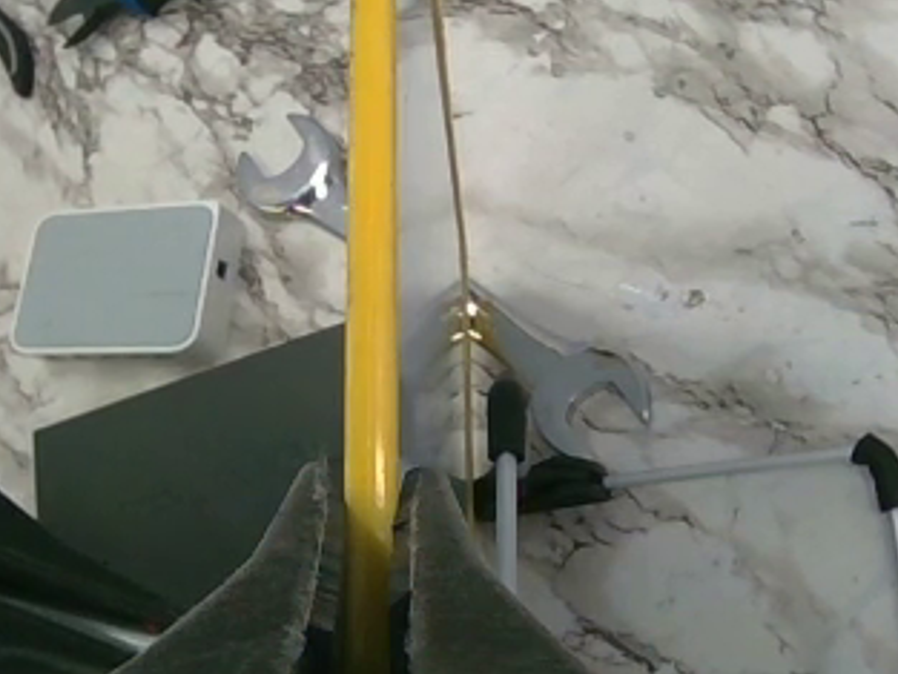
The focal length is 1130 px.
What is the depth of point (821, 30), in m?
0.431
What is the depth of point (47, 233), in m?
0.523
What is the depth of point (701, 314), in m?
0.415
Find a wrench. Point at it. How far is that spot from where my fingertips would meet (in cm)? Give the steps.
Where the fingertips would meet: at (389, 491), depth ≈ 14.9 cm
Wrench: at (314, 190), depth ≈ 49.3 cm
Forward = object depth − fingertip depth = 49.3 − 14.9 = 34.4 cm
Right of the fingertips ≈ -4.6 cm
Down from the fingertips ≈ -8.6 cm
Total distance = √(forward² + right² + down²) = √(34.4² + (-4.6)² + (-8.6)²) = 35.8 cm
